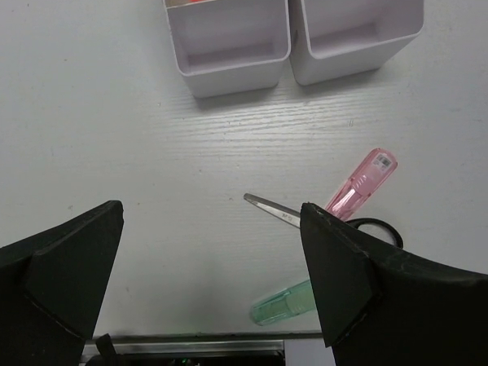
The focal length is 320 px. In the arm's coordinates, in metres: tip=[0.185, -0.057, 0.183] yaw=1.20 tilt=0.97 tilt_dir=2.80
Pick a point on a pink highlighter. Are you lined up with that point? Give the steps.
Pink highlighter: at (362, 183)
Where the gripper would land if lowered straight down: (223, 204)
Gap right in the image ≈ 0.134 m
Gap up in the image ≈ 0.021 m
Image right, in the arm's axes = (cos(yaw), sin(yaw)) = (cos(1.20), sin(1.20)) = (0.362, 0.932)
Image up, in the arm's axes = (-sin(yaw), cos(yaw)) = (-0.932, 0.362)
Move = gap right · image right + gap up · image up = 0.134 · (0.362, 0.932) + 0.021 · (-0.932, 0.362) = (0.029, 0.132) m
Goal = tip + move = (0.185, -0.057) + (0.029, 0.132) = (0.214, 0.075) m
Length of the move = √(0.029² + 0.132²) = 0.135 m
Lined up (within 0.02 m)? 0.135 ≥ 0.02, so no
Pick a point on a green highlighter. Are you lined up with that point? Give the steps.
Green highlighter: at (280, 305)
Where the gripper would land if lowered straight down: (223, 204)
Gap right in the image ≈ 0.057 m
Gap up in the image ≈ -0.096 m
Image right, in the arm's axes = (cos(yaw), sin(yaw)) = (cos(1.20), sin(1.20)) = (0.362, 0.932)
Image up, in the arm's axes = (-sin(yaw), cos(yaw)) = (-0.932, 0.362)
Move = gap right · image right + gap up · image up = 0.057 · (0.362, 0.932) + (-0.096) · (-0.932, 0.362) = (0.110, 0.018) m
Goal = tip + move = (0.185, -0.057) + (0.110, 0.018) = (0.295, -0.039) m
Length of the move = √(0.110² + 0.018²) = 0.111 m
Lined up (within 0.02 m)? 0.111 ≥ 0.02, so no
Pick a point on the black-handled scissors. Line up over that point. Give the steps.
Black-handled scissors: at (280, 209)
Where the gripper would land if lowered straight down: (223, 204)
Gap right in the image ≈ 0.058 m
Gap up in the image ≈ -0.004 m
Image right, in the arm's axes = (cos(yaw), sin(yaw)) = (cos(1.20), sin(1.20)) = (0.362, 0.932)
Image up, in the arm's axes = (-sin(yaw), cos(yaw)) = (-0.932, 0.362)
Move = gap right · image right + gap up · image up = 0.058 · (0.362, 0.932) + (-0.004) · (-0.932, 0.362) = (0.025, 0.053) m
Goal = tip + move = (0.185, -0.057) + (0.025, 0.053) = (0.210, -0.004) m
Length of the move = √(0.025² + 0.053²) = 0.059 m
Lined up to begin with (within 0.02 m)? 0.059 ≥ 0.02, so no
